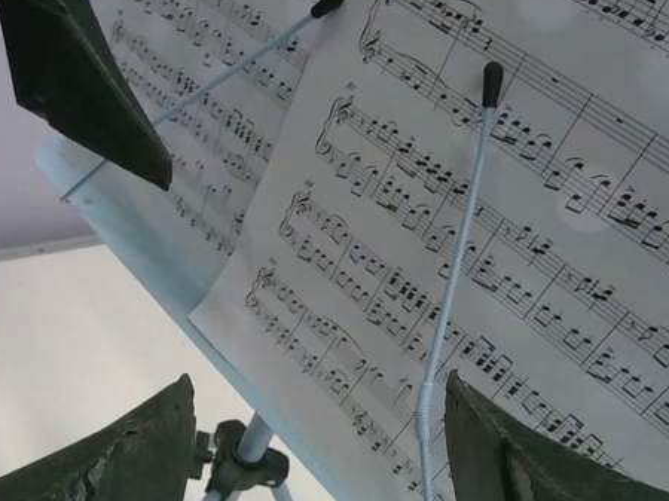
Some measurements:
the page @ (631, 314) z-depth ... 18 cm.
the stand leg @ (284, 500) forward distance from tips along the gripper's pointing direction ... 12 cm.
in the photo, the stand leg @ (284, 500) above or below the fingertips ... Below.
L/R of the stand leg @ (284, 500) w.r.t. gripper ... Left.
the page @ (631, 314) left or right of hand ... Right.
